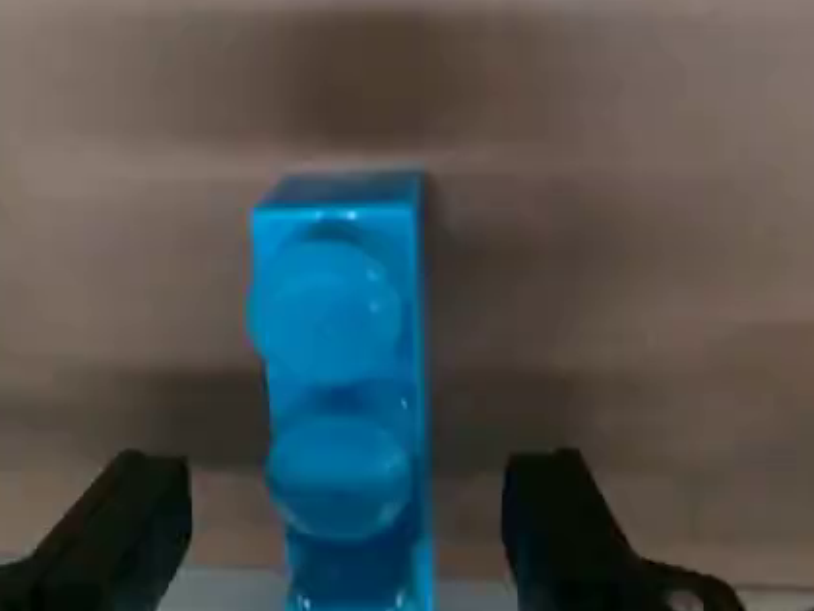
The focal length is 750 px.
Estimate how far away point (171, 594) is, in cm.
19.5
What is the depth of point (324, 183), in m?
0.166
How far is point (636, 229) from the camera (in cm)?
17.6
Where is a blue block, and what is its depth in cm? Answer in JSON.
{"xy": [336, 305], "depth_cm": 12.4}
